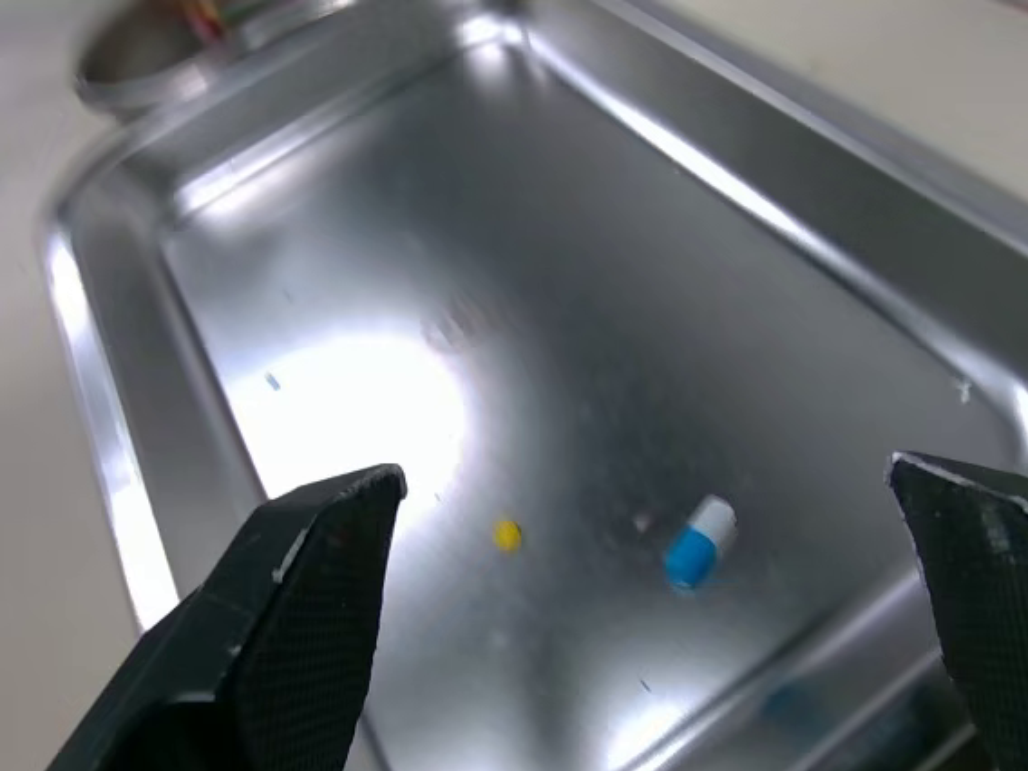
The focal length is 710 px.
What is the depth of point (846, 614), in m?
0.135
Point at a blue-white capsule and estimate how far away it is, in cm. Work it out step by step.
Pixel: (699, 540)
Edge pixels: (671, 585), (729, 504)
Span in the image = √((729 - 671)² + (585 - 504)²) = 100 px
Real span ≈ 2.2 cm
Distance = focal length × real span / span in the image = 710 × 2.2 / 100 = 15.6 cm
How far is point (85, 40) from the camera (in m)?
0.310
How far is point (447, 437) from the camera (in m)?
0.177
